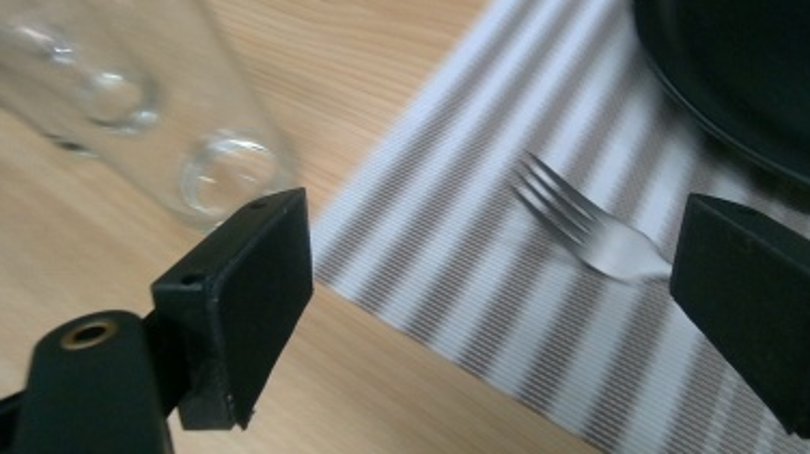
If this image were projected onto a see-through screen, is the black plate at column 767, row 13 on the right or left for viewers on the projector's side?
right
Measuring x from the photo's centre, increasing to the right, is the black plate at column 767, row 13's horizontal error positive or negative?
positive
